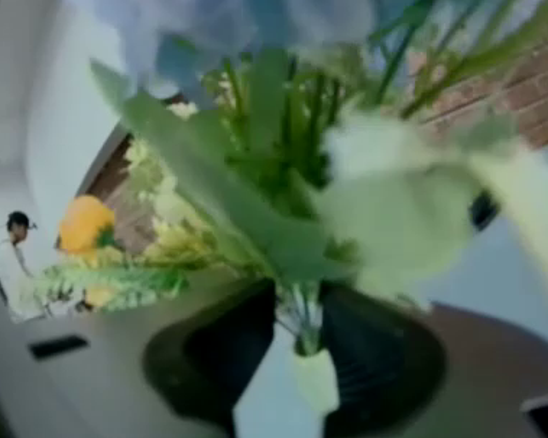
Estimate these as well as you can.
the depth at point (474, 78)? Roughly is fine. The depth is 12 inches.
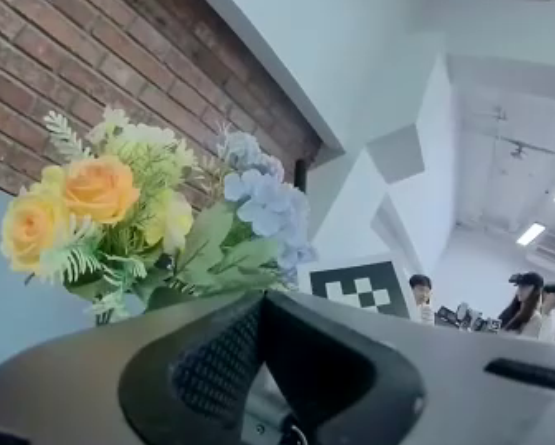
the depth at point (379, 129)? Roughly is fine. The depth is 36 inches.
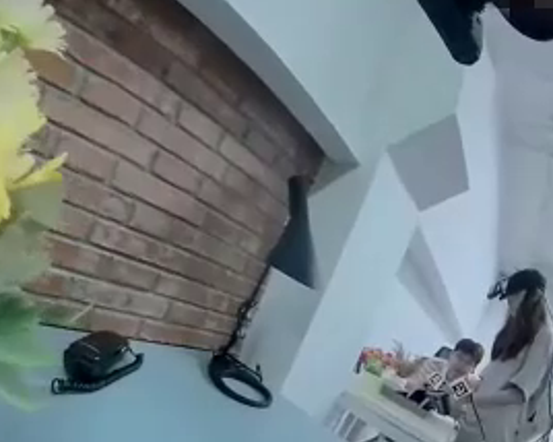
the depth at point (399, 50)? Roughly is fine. The depth is 40 inches.
